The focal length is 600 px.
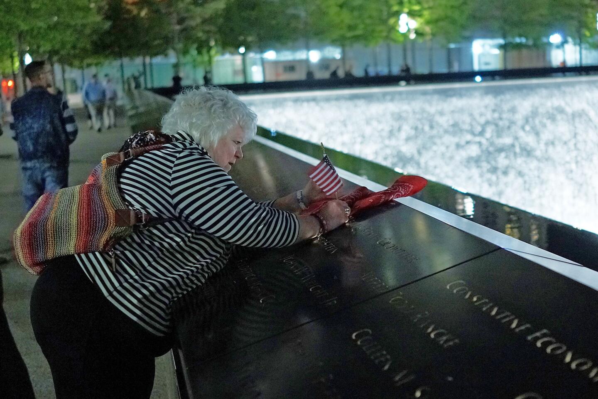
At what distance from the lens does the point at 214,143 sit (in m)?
1.92

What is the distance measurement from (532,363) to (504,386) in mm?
106

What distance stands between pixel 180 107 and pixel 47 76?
3853 mm

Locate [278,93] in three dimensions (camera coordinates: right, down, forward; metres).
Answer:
(-0.72, -3.69, 21.08)

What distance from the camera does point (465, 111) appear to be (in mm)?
16391

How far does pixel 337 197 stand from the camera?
2830 millimetres

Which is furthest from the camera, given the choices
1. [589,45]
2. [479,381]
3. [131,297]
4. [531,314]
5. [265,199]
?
[589,45]

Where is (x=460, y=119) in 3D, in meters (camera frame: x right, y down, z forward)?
(4.06, -2.02, 15.16)

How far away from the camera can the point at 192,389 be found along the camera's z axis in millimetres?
1492

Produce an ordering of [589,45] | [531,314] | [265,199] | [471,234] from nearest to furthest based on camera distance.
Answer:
[531,314]
[471,234]
[265,199]
[589,45]

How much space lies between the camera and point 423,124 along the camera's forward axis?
14.1 m

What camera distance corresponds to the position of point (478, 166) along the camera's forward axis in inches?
415

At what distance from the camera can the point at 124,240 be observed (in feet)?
5.90

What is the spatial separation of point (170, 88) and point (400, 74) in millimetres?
10093

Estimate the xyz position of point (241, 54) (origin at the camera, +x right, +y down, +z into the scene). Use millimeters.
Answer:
(-3472, -8675, 36188)

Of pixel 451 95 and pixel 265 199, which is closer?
pixel 265 199

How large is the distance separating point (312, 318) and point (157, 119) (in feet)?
21.3

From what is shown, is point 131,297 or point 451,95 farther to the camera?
point 451,95

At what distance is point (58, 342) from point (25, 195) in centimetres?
428

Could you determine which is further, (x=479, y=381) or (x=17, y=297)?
(x=17, y=297)

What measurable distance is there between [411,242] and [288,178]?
6.26 feet

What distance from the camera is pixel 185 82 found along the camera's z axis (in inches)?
1288

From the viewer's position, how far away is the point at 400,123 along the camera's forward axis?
14.6 meters
